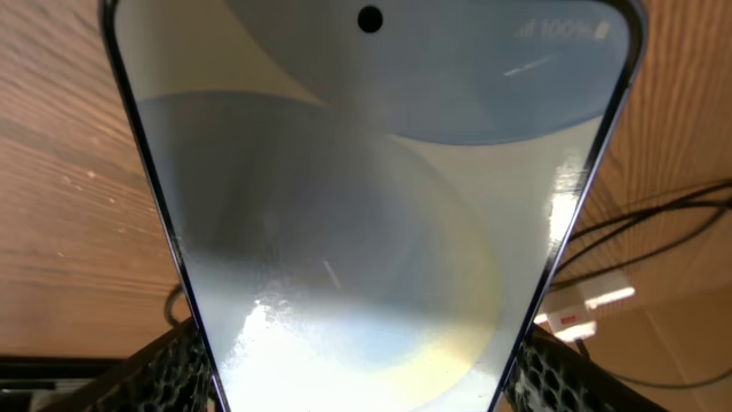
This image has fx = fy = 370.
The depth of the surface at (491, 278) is 7.6cm.
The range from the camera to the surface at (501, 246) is 7.3cm.
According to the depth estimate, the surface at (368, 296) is 8.0cm from the camera.
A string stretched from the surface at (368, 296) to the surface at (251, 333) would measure 2.9cm.
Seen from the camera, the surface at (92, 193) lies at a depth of 16.5cm.
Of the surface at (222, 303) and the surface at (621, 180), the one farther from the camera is the surface at (621, 180).
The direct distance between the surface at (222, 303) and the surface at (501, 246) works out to 6.0cm.
